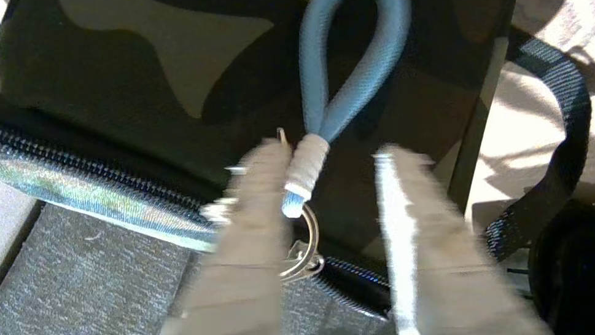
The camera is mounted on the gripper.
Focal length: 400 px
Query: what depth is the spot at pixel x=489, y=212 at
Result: 45.3 cm
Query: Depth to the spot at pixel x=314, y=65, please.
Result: 14.9 cm
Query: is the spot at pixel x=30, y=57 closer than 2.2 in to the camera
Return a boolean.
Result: False
